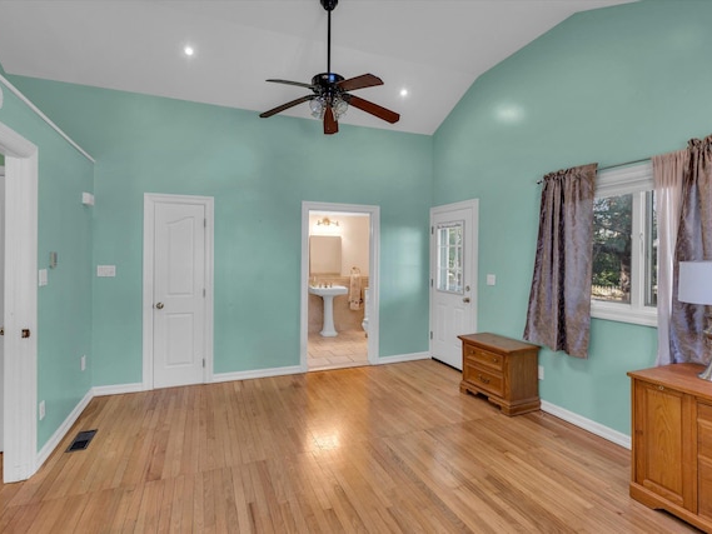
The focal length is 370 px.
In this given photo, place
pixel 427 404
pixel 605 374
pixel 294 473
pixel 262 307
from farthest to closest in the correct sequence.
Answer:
pixel 262 307 → pixel 427 404 → pixel 605 374 → pixel 294 473

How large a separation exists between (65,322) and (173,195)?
63.5 inches

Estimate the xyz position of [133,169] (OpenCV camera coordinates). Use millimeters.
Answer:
(-2331, -1021, 3780)

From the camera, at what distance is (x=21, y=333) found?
2.29 meters

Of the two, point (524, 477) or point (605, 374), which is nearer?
point (524, 477)

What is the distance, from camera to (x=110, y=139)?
370cm

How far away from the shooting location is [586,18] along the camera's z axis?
123 inches

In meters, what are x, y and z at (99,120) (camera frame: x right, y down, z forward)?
(-2.61, -1.49, 3.66)

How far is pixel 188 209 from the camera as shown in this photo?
13.1 ft

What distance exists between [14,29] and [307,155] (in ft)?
9.18

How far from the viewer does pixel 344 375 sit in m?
4.45

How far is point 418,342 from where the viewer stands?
17.0 ft

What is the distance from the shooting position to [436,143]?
16.8 ft

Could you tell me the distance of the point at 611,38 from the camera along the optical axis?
2.95 m

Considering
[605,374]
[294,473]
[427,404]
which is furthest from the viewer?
[427,404]

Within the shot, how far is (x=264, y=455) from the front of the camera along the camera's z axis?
2647 mm

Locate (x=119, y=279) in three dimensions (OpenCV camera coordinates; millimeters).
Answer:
(-2466, 130, 3762)

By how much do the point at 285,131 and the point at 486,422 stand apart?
148 inches

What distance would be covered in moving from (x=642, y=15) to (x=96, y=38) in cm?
443

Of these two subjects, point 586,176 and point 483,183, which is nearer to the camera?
point 586,176

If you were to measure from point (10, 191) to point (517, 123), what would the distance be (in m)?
4.25

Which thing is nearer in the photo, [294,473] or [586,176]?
[294,473]

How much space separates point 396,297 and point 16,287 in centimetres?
385
